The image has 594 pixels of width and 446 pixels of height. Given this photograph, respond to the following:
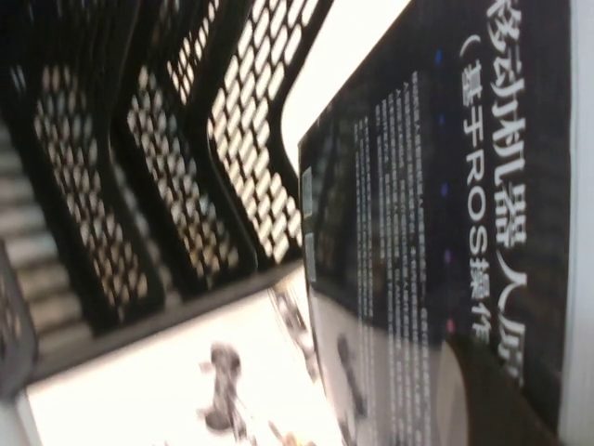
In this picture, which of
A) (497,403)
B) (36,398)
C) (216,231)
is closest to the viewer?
(497,403)

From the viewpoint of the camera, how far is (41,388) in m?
0.36

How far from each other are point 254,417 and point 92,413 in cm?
13.1

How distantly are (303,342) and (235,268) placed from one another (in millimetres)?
103

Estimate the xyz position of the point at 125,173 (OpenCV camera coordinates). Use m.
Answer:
(-0.146, -0.050, 0.490)

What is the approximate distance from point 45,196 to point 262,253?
18.1 centimetres

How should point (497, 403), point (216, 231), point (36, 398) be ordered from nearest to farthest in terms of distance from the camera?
point (497, 403) → point (36, 398) → point (216, 231)

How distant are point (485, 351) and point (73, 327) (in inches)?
14.87

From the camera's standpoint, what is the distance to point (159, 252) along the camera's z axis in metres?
0.47

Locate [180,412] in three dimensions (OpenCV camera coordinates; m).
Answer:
(-0.084, 0.134, 0.416)

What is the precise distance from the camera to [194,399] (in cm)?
42.7

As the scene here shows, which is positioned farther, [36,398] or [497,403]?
[36,398]

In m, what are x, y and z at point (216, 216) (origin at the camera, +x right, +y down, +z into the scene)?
(-0.067, -0.013, 0.487)

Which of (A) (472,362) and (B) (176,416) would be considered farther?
(B) (176,416)

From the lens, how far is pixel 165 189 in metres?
0.49

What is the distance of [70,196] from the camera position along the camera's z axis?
46.5 cm

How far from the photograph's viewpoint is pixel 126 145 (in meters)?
0.49

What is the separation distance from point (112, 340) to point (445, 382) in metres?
0.32

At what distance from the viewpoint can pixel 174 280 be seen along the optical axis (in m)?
0.47

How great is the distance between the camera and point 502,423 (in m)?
0.08

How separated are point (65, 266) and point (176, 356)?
11.2 cm

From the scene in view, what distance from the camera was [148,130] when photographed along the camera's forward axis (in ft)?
1.61

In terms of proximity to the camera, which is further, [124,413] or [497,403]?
[124,413]
